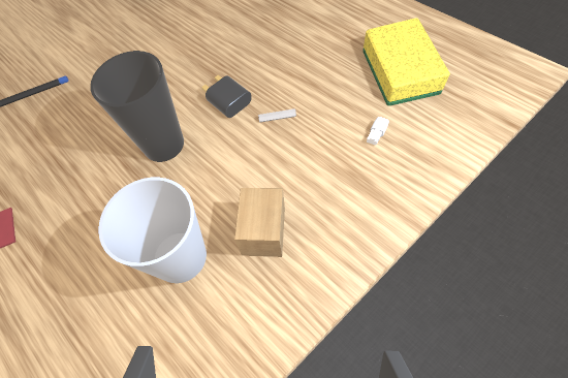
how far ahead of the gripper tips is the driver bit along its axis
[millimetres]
Approximately 345 mm

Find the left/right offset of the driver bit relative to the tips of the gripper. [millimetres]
20 mm right

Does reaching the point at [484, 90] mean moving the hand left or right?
Right

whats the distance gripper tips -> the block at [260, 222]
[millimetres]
Approximately 205 mm

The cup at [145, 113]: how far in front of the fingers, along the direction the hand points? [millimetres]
Approximately 260 mm

